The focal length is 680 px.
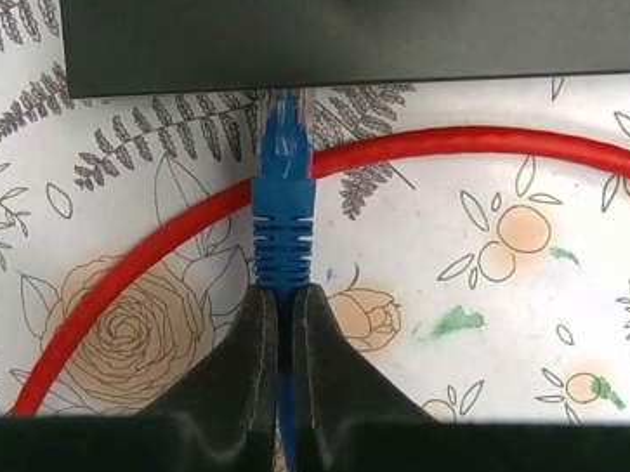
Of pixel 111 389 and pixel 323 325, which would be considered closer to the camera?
pixel 323 325

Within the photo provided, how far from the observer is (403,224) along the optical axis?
0.162 meters

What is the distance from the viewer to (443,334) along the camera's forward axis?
167 mm

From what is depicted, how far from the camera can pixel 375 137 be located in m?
0.156

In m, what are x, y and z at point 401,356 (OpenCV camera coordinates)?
(0.021, 0.029, 0.168)

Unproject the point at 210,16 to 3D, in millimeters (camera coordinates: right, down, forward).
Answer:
(-19, -39, 120)

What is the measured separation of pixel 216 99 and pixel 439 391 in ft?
0.292

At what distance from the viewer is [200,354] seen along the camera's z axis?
0.550 ft

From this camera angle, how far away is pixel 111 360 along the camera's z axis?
0.549 ft

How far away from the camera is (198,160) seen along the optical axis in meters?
0.158

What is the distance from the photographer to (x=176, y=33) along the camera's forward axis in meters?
0.120

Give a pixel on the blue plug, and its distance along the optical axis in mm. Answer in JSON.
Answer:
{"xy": [282, 216], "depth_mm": 132}

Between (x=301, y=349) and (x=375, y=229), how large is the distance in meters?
0.061

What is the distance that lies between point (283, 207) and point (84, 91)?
0.142ft

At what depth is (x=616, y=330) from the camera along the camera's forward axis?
0.549ft

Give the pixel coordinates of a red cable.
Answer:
[521, 146]

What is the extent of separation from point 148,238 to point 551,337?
100 mm

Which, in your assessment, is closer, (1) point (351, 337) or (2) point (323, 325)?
(2) point (323, 325)
